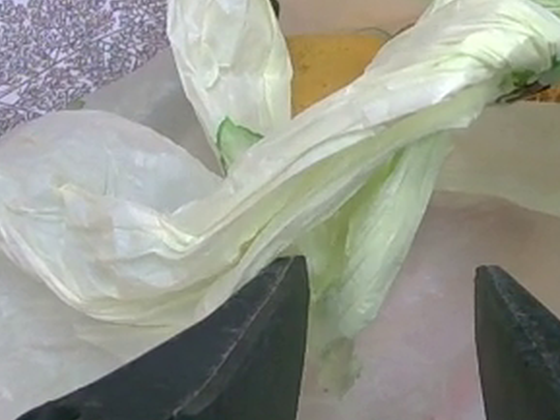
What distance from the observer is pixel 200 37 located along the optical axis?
8.29 inches

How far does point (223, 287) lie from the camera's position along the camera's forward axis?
0.160m

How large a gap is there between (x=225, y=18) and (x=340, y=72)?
0.046 m

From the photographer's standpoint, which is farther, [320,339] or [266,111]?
[266,111]

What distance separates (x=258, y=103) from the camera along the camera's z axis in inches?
8.30

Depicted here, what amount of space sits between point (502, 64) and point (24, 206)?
0.112 m

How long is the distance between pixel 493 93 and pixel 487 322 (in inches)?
1.74

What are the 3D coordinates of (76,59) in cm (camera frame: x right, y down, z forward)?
(-9.0, -6.8, 35.6)

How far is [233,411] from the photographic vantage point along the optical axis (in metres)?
0.087

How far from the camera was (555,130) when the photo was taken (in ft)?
0.608

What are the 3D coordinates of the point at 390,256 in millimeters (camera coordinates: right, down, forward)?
(22, 9, 151)

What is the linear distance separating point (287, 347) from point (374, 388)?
189 millimetres

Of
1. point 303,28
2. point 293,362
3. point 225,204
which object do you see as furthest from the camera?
point 303,28

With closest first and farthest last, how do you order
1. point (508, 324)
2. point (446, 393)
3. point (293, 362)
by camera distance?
point (508, 324), point (293, 362), point (446, 393)

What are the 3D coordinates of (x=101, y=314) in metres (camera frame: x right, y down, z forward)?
(-0.037, 0.022, 0.169)

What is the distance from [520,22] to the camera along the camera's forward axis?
0.139 metres

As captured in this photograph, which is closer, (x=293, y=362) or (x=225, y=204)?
(x=293, y=362)

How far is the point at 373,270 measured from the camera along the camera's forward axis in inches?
5.96

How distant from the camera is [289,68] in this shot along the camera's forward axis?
21.7 cm

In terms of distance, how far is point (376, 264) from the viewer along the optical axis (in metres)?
0.151

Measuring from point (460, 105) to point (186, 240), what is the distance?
63 mm

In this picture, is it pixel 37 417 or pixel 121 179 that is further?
pixel 121 179

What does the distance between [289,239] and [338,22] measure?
0.108 meters
